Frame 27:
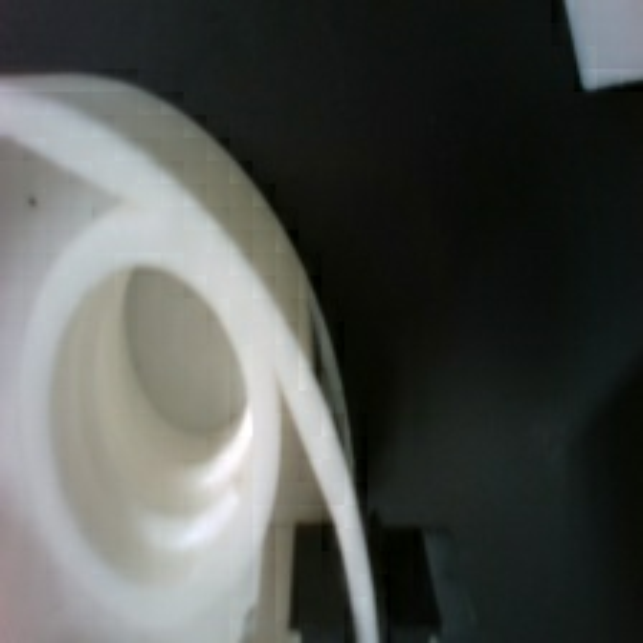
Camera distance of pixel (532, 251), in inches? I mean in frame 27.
3.5in or so.
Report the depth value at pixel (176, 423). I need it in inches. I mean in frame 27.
Depth: 3.2in.
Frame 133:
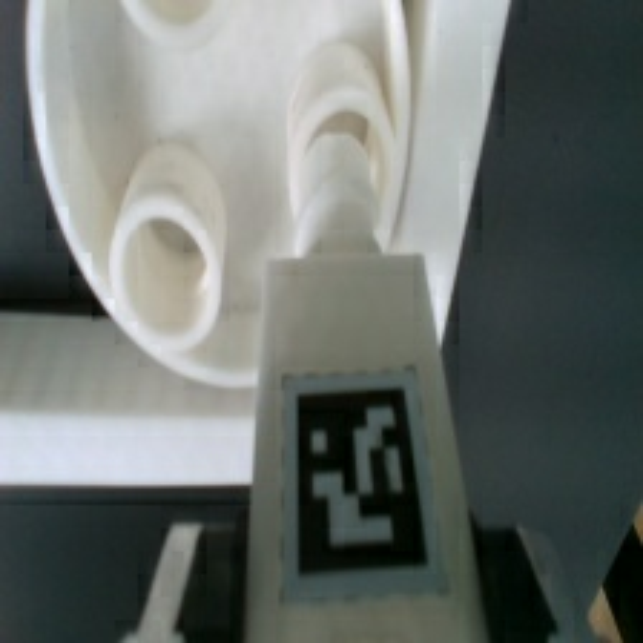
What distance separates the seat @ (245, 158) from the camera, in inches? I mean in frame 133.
5.9in from the camera.
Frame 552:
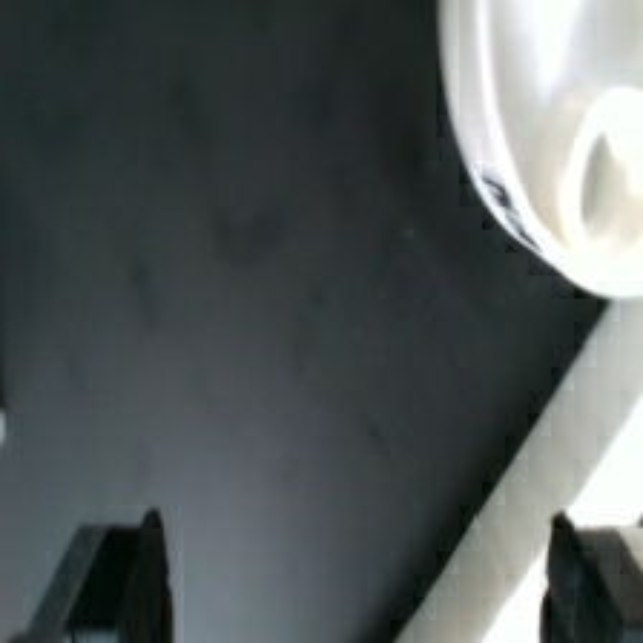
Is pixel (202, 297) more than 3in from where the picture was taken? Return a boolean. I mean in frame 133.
True
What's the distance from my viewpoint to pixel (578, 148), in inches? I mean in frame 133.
I'd say 6.8in.
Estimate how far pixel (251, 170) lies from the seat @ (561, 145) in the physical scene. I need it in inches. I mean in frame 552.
I get 4.0in.
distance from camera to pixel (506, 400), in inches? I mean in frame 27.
3.7in, roughly.
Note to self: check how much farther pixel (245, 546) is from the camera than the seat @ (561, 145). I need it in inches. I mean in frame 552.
About 1.0in.
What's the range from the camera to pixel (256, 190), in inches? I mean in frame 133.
Pixel (256, 190) sits about 6.0in away.
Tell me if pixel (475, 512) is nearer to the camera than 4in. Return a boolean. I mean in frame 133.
False
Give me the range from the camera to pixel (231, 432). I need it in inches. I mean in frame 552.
It's roughly 6.6in from the lens.
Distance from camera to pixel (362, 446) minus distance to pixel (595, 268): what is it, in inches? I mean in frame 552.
1.3in behind.
